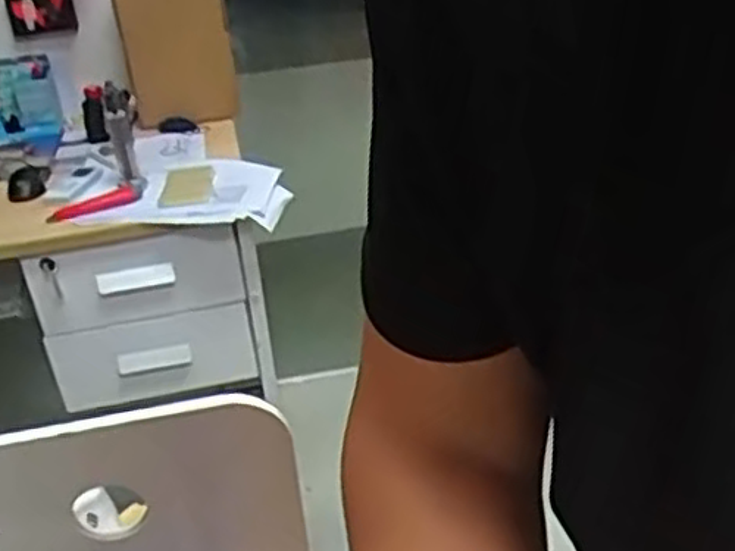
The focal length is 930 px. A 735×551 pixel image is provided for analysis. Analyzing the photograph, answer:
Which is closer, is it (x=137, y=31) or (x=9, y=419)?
(x=9, y=419)

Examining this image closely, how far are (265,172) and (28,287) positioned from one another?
39.4cm

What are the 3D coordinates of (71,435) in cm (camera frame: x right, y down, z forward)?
(-17.6, 9.5, 55.5)

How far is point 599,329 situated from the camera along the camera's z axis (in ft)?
1.03

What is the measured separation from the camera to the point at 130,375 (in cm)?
147.0

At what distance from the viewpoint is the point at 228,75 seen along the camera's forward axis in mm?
1741

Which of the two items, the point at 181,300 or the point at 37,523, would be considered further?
the point at 181,300

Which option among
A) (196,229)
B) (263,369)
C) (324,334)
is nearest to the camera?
(196,229)

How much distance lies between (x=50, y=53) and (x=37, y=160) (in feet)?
0.94

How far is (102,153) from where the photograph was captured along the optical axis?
5.379 ft

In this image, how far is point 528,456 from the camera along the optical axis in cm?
41.5

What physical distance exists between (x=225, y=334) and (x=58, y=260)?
0.917 ft

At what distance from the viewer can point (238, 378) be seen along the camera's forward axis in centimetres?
153.3

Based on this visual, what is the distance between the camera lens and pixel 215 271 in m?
1.45

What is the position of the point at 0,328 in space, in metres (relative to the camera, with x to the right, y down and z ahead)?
(-0.542, 0.078, 1.384)

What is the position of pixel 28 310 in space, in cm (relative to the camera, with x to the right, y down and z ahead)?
(-51.3, 5.4, 141.9)

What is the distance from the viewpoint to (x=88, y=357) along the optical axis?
1439mm

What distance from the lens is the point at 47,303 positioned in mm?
1406

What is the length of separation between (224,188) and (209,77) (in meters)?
0.35

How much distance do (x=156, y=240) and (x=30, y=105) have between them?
0.55m

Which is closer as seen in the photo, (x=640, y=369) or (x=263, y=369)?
(x=640, y=369)

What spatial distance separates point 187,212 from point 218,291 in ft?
0.49

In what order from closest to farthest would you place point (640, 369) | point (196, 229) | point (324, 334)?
point (640, 369) < point (196, 229) < point (324, 334)
